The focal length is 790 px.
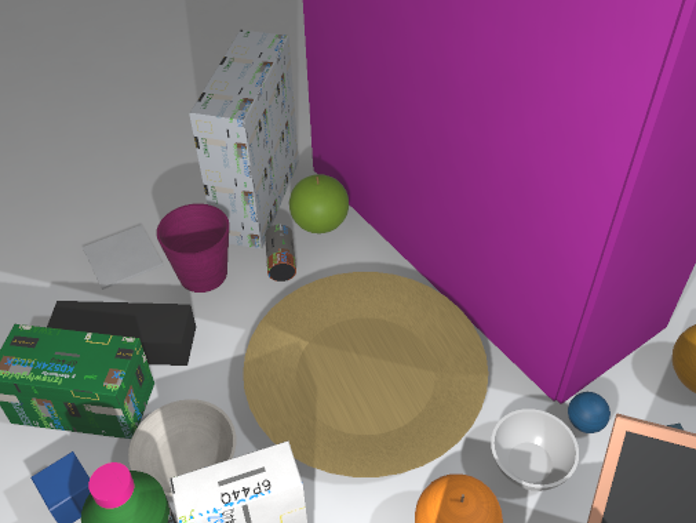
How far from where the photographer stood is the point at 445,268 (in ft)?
2.84

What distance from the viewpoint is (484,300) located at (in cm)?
82.7

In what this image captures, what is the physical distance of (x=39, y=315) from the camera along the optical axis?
2.917 feet

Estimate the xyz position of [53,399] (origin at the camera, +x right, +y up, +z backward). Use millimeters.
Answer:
(-275, -128, -747)

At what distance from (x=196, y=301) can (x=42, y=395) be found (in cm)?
20.7

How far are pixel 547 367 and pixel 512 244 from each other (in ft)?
0.45

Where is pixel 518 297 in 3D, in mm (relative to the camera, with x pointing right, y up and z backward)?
(167, -35, -770)

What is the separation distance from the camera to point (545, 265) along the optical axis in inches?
27.96

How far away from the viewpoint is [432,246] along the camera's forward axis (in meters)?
0.87

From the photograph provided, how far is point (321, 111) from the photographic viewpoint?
944 mm

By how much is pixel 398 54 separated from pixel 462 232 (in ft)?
0.62

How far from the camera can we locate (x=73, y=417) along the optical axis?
0.77 meters

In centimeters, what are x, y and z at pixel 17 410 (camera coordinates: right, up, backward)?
(-31.9, -14.3, -77.4)

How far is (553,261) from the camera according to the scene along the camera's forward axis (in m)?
0.70

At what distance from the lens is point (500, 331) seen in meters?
0.83

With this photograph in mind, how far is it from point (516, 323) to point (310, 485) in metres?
0.26
